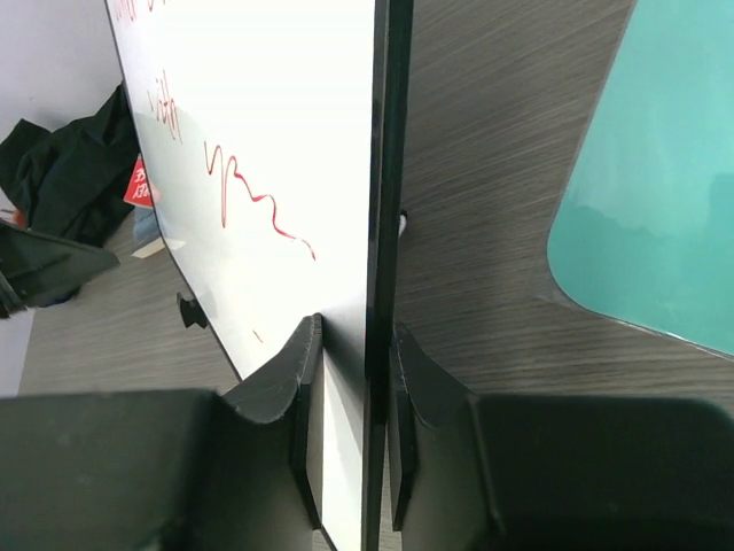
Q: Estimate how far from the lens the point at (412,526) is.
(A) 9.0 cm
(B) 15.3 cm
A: A
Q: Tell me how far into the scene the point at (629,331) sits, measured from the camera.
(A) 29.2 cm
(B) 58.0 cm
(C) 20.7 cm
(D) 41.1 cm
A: C
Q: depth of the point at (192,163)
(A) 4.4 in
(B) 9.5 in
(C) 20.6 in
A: B
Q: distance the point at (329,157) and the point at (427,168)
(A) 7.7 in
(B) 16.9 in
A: A
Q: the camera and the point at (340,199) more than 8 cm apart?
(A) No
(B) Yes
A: B
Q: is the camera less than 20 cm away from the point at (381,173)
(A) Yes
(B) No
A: A
